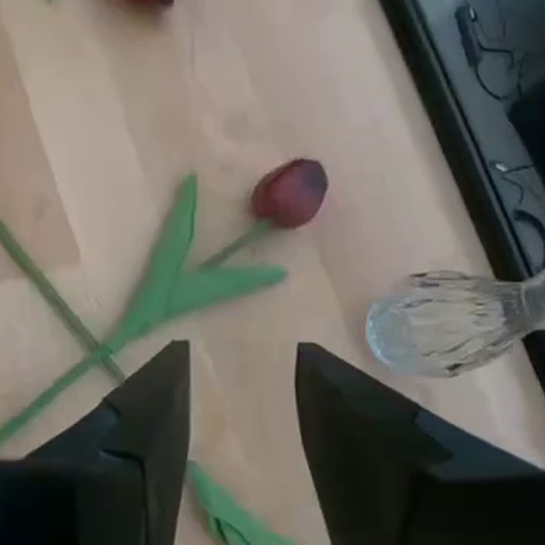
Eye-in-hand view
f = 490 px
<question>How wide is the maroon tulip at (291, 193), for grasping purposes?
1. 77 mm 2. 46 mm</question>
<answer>2</answer>
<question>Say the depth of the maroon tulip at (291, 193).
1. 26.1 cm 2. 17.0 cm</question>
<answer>1</answer>
